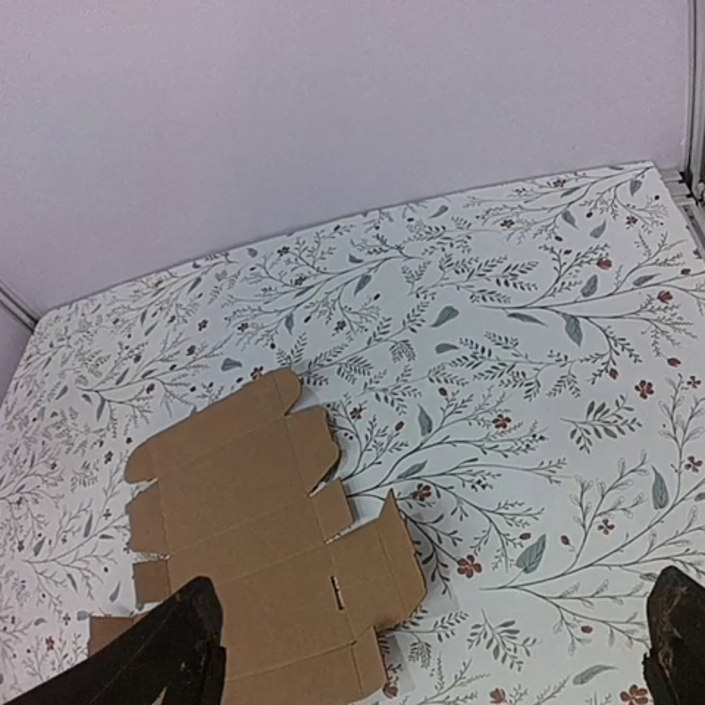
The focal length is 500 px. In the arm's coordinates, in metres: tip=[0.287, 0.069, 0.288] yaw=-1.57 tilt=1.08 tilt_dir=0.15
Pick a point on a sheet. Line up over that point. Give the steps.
Sheet: pixel (519, 351)
Where the gripper would land: (537, 642)
Offset right in the image ~ 0.009 m (measured parallel to the ground, though from here the point appears left of the landing spot)
Offset up in the image ~ 0.255 m
Image right, in the arm's axes = (cos(yaw), sin(yaw)) = (cos(-1.57), sin(-1.57)) = (0.001, -1.000)
Image up, in the arm's axes = (-sin(yaw), cos(yaw)) = (1.000, 0.001)
Move = offset right * image right + offset up * image up = 0.009 * (0.001, -1.000) + 0.255 * (1.000, 0.001) = (0.255, -0.009) m
Target = tip + move = (0.287, 0.069) + (0.255, -0.009) = (0.542, 0.060) m
Distance to move = sqrt(0.255**2 + (-0.009)**2) = 0.255 m
Lined up to begin with (within 0.02 m)? 0.255 >= 0.02, so no
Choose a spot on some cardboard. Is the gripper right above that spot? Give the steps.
Cardboard: pixel (238, 510)
Where the gripper would land: (537, 642)
Offset right in the image ~ -0.267 m
Offset up in the image ~ 0.123 m
Image right, in the arm's axes = (cos(yaw), sin(yaw)) = (cos(-1.57), sin(-1.57)) = (0.001, -1.000)
Image up, in the arm's axes = (-sin(yaw), cos(yaw)) = (1.000, 0.001)
Move = offset right * image right + offset up * image up = -0.267 * (0.001, -1.000) + 0.123 * (1.000, 0.001) = (0.123, 0.267) m
Target = tip + move = (0.287, 0.069) + (0.123, 0.267) = (0.410, 0.336) m
Distance to move = sqrt(0.123**2 + 0.267**2) = 0.294 m
Lined up (within 0.02 m)? 0.294 >= 0.02, so no
